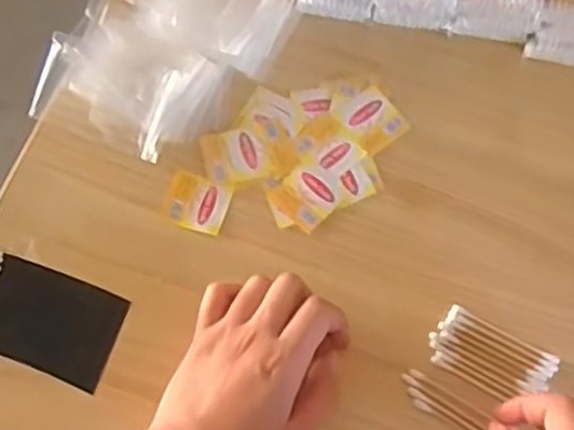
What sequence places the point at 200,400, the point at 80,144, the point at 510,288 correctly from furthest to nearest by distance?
the point at 80,144 → the point at 510,288 → the point at 200,400

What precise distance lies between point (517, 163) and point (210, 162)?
0.696ft

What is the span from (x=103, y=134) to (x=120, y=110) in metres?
0.021

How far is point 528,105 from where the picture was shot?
0.523m

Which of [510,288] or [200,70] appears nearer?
[510,288]

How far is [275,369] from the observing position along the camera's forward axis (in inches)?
16.55

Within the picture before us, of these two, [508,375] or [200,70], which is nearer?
[508,375]

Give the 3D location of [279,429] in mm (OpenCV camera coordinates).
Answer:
(-4, 124, 426)

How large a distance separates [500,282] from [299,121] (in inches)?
6.96

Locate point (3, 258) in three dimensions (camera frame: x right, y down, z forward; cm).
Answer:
(-19.1, 2.9, 49.5)

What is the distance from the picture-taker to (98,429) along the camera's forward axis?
45.3 cm

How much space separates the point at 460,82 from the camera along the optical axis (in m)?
0.532

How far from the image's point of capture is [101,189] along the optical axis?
51.0 centimetres

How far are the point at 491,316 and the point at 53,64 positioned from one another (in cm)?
35.0

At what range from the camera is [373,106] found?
525 mm

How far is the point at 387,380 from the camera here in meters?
0.464

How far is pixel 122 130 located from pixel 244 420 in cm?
22.8

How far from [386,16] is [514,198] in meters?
0.163

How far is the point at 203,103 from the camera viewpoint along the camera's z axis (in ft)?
1.722

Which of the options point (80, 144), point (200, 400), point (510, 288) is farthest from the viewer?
point (80, 144)

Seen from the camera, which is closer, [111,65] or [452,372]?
[452,372]

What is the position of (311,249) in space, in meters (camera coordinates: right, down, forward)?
(0.016, 0.023, 0.494)

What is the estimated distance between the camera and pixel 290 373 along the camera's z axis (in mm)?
424
